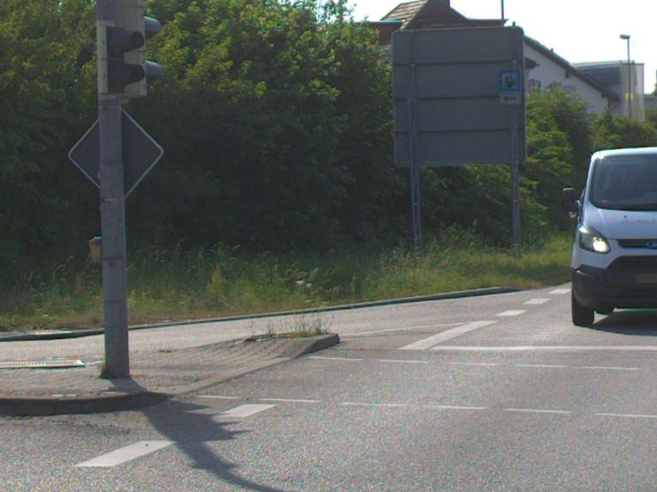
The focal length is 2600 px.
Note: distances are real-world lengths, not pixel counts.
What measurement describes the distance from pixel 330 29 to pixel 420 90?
265 centimetres

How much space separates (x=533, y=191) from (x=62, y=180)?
16.6 meters

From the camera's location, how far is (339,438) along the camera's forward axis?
15938mm

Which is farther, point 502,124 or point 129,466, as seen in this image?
point 502,124

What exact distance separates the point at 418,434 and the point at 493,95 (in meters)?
32.2

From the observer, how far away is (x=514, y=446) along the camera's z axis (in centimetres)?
1526

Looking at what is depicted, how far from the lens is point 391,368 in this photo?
866 inches

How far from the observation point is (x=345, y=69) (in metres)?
46.6

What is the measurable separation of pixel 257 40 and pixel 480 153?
532cm

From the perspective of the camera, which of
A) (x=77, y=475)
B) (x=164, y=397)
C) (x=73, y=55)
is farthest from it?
(x=73, y=55)

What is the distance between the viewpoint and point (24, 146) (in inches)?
1521

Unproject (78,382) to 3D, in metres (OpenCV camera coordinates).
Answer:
(-1.99, 1.08, 20.86)

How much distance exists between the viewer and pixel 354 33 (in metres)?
51.5

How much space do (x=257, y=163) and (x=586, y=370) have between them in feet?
82.8

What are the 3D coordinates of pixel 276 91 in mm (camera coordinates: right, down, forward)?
(-859, -2516, 42798)

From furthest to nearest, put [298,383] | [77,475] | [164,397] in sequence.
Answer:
1. [298,383]
2. [164,397]
3. [77,475]

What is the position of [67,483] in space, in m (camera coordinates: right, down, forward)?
(-1.38, 1.24, 13.78)

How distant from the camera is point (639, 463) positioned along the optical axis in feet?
46.7

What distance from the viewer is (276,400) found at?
18.8 m

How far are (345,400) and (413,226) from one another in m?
34.9

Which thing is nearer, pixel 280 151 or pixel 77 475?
pixel 77 475

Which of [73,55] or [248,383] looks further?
[73,55]

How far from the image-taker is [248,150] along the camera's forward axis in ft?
148
